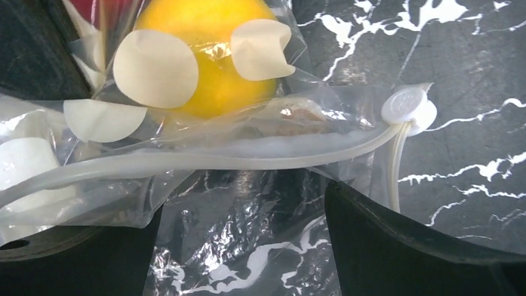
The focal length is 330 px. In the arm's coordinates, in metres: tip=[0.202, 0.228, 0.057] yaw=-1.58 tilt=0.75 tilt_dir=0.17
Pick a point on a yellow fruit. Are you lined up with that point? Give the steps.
Yellow fruit: pixel (206, 18)
Going straight down, the gripper lands at: (254, 164)
Gap right in the picture ≈ -0.008 m
Gap up in the picture ≈ 0.066 m
Picture right, in the arm's axes = (cos(yaw), sin(yaw)) = (cos(-1.58), sin(-1.58)) = (-0.009, -1.000)
Picture up, in the arm's axes = (-sin(yaw), cos(yaw)) = (1.000, -0.009)
Move = gap right · picture right + gap up · picture up = -0.008 · (-0.009, -1.000) + 0.066 · (1.000, -0.009) = (0.066, 0.007) m
New position = tip + move = (0.202, 0.228) + (0.066, 0.007) = (0.268, 0.235) m
Distance to move = √(0.066² + 0.007²) = 0.066 m
Lined up (within 0.02 m)? 0.066 ≥ 0.02, so no
